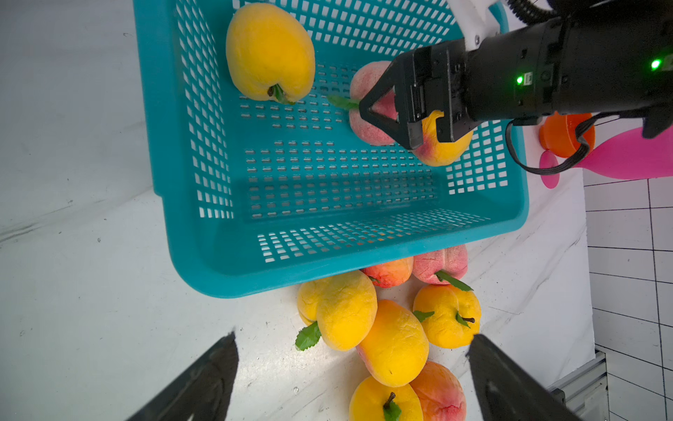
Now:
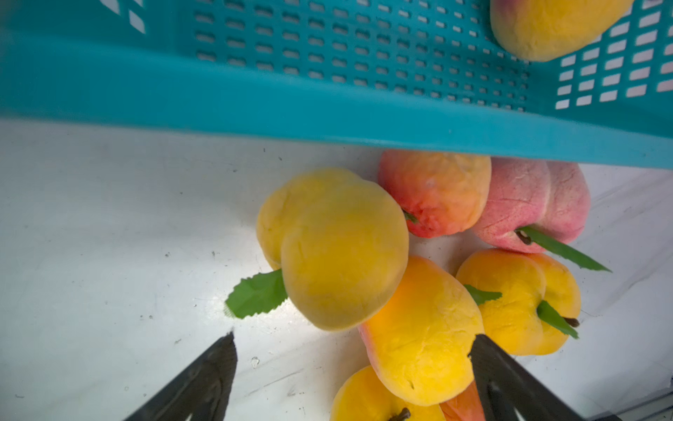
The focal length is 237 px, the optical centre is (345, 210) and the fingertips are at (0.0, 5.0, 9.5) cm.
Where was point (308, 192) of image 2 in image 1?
[325, 281]
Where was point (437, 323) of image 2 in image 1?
[397, 334]
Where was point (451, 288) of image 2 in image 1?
[403, 314]
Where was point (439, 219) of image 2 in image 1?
[390, 279]
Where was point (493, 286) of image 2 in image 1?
[430, 308]
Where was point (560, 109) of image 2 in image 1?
[451, 194]
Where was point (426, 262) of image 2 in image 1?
[388, 302]
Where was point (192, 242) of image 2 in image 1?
[254, 319]
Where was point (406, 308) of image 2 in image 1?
[381, 330]
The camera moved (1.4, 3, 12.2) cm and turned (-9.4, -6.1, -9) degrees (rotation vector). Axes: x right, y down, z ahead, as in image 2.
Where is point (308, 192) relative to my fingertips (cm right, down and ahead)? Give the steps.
Match in image 1: (325, 281)
Lens distortion: small, but non-square pixels can throw off triangulation
Depth by eye ~ 10.5 cm
Right of the camera = (x - centre x) * depth / focal length = (308 - 345) * 10.5 / 237 = -1.6 cm
Down from the camera = (y - centre y) * depth / focal length = (192 - 210) * 10.5 / 237 = -0.8 cm
Offset = (right, down, depth) - fingertips = (-1.6, -0.8, 10.5) - (0.0, 5.0, 9.5) = (-1.6, -5.8, 1.0) cm
Between the fingers? no
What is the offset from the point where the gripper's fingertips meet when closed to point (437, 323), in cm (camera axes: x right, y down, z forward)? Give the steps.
Match in image 1: (397, 334)
Lens distortion: small, but non-square pixels can throw off triangulation
Depth by eye ~ 12.1 cm
Right of the camera ~ 4.7 cm
Down from the camera ~ 5.4 cm
Offset = (right, down, depth) - fingertips = (4.7, 5.4, 12.1) - (0.0, 5.0, 9.5) = (4.7, 0.4, 2.6) cm
Between the fingers? no
